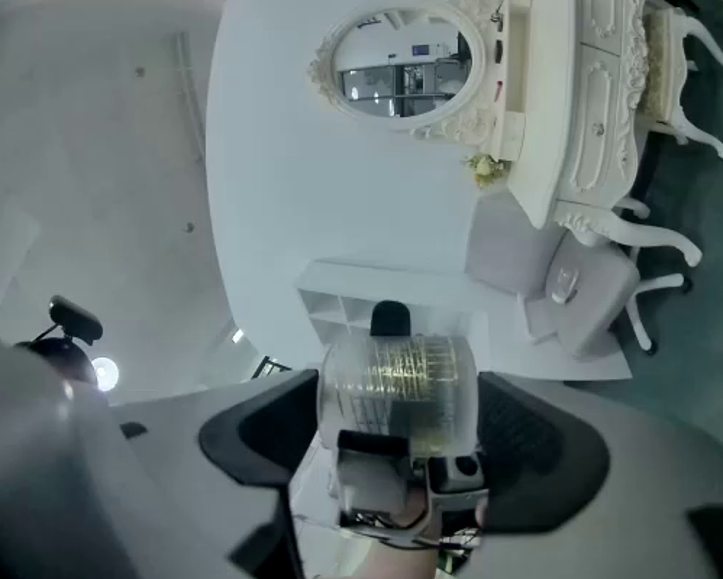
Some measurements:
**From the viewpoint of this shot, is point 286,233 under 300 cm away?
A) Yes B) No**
A

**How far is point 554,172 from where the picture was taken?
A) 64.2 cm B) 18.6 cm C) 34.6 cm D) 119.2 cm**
C

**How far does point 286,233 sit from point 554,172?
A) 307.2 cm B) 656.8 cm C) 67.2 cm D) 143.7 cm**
D

